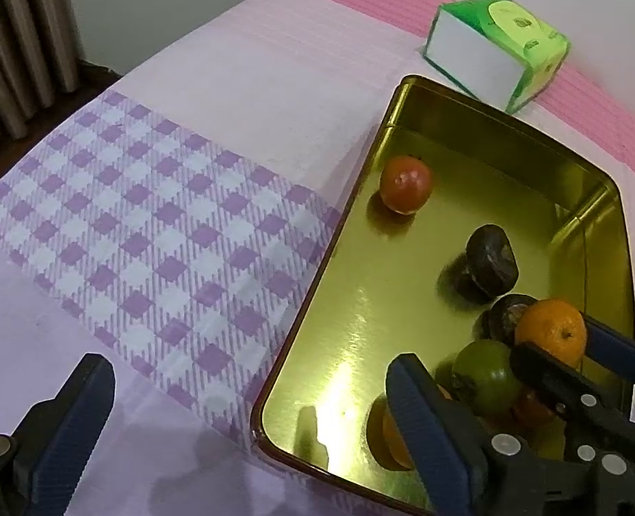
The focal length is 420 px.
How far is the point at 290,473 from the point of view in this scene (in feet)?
0.56

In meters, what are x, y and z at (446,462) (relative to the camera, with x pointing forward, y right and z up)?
(0.078, 0.028, -0.042)

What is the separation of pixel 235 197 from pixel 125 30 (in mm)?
787

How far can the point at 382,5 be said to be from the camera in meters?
0.40

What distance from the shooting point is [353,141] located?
276 mm

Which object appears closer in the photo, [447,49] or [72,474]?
[72,474]

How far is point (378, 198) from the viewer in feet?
0.83

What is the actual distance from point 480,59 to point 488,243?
187 mm

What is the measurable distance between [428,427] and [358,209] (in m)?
0.17

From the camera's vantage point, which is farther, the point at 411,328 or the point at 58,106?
the point at 58,106

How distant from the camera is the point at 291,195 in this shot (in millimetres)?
243

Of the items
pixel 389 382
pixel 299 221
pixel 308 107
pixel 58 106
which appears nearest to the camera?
pixel 389 382

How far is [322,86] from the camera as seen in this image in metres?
0.30

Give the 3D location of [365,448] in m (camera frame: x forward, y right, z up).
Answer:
(0.180, 0.025, -0.087)

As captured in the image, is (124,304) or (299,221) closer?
(124,304)

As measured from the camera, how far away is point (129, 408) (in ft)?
0.56

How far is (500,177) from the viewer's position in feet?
0.93

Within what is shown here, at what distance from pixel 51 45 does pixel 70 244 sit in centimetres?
91.1

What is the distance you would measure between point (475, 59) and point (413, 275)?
0.21m

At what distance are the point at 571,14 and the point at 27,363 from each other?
0.61 m

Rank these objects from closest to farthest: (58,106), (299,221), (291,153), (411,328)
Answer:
(411,328) < (299,221) < (291,153) < (58,106)

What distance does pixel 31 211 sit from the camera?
0.21 metres

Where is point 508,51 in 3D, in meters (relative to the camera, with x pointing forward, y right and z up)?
(0.284, 0.159, 0.160)
